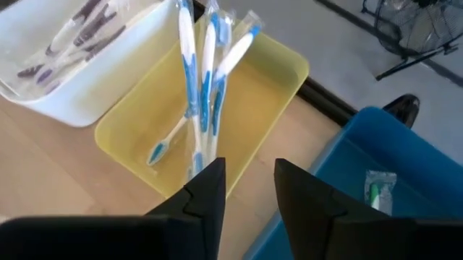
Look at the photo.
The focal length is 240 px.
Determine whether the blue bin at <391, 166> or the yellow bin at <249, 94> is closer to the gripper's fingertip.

yellow bin

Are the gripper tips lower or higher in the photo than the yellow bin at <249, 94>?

lower

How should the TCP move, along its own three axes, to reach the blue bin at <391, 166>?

0.169 m right, 0.075 m down, 0.133 m forward

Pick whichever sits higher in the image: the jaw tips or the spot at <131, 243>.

the jaw tips

